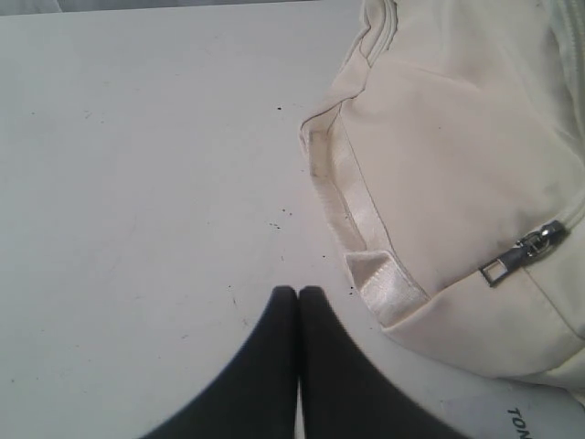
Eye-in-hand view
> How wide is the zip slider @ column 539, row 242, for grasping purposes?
~1.1 cm.
